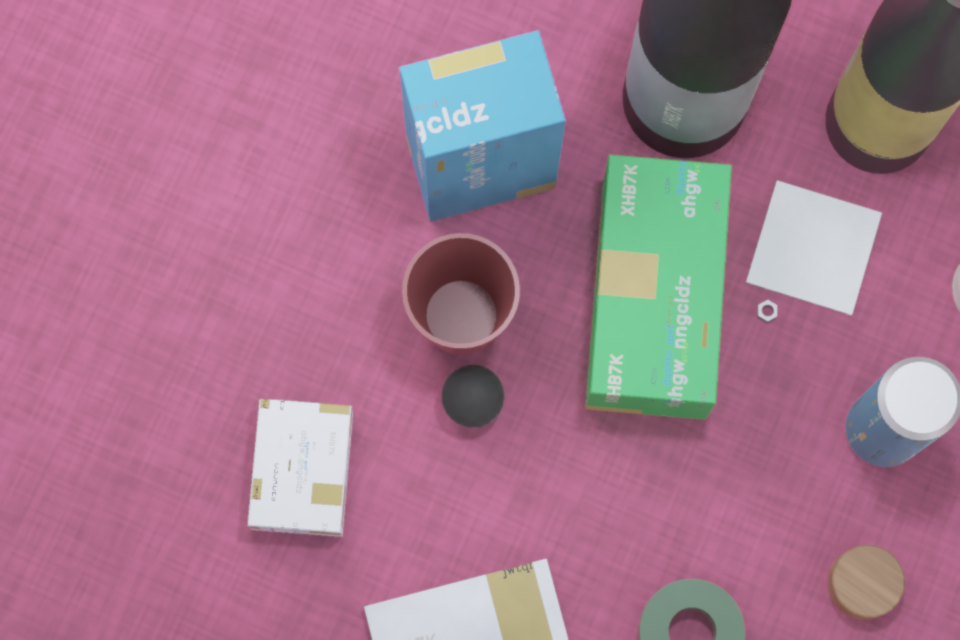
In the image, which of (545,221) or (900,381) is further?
(545,221)

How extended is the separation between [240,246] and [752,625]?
436 millimetres

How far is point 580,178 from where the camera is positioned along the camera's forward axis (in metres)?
1.597

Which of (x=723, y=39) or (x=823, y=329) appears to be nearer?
(x=723, y=39)

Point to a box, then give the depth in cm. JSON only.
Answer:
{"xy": [483, 125], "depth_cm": 142.9}

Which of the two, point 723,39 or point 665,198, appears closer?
point 723,39

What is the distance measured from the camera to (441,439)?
5.121 ft

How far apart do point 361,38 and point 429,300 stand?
19.6 centimetres

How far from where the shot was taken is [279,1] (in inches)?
63.84

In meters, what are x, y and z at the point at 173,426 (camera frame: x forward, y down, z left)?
(1.562, 0.073, 0.209)

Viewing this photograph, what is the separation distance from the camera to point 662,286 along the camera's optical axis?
1513mm

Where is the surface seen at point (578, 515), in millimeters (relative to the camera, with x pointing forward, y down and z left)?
(1551, 132, -67)

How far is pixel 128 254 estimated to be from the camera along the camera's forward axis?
5.201 ft

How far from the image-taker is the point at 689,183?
152.7 centimetres

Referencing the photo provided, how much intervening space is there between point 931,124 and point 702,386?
0.226 m

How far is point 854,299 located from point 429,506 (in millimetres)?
325

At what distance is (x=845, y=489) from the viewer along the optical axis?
155.6cm

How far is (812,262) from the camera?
1583mm
